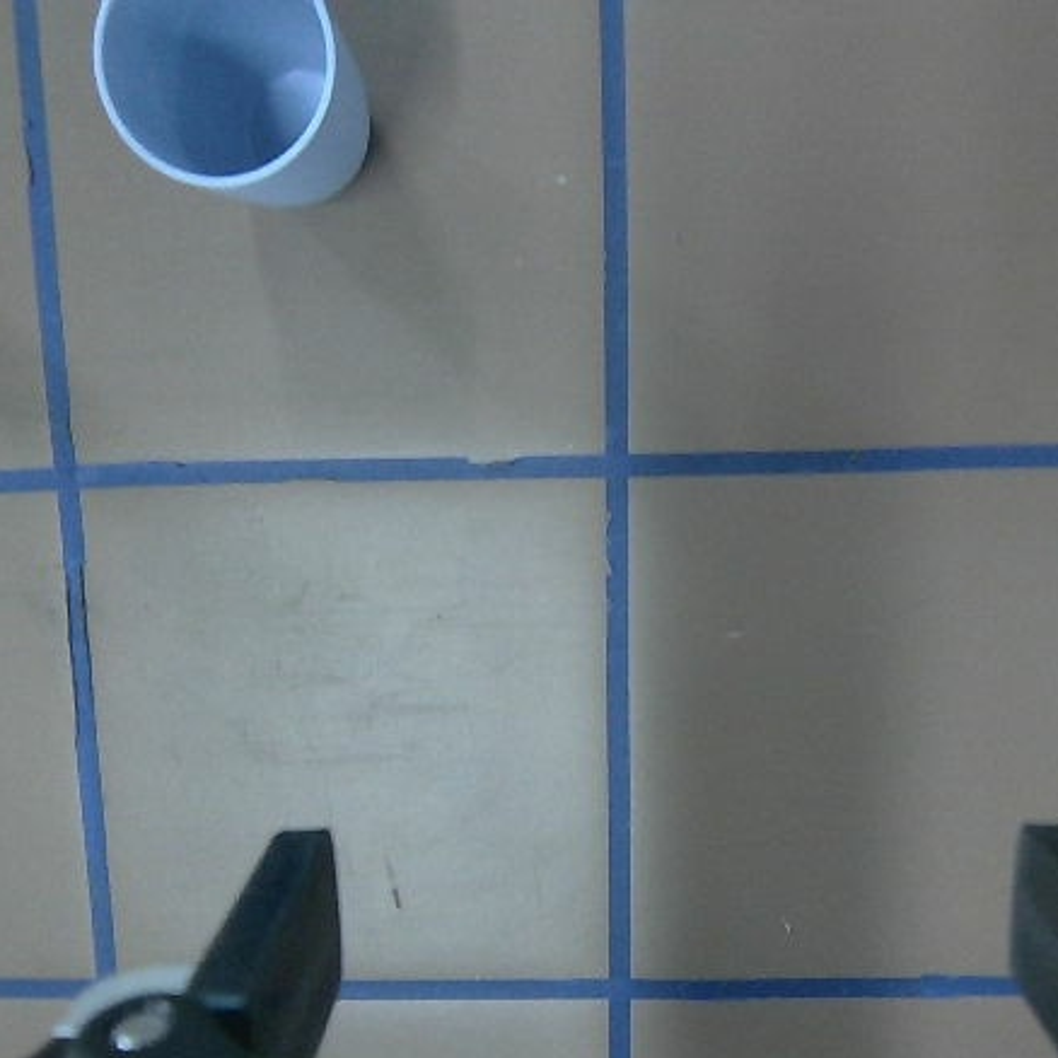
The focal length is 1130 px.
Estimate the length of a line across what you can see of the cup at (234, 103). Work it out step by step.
Actual size ≈ 8.8 cm
Endpoints: (102, 103), (365, 103)
Size in pixels = 365 - 102 = 263 px
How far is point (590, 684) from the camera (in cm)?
49.6
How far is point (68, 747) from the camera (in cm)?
50.8
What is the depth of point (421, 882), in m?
0.514
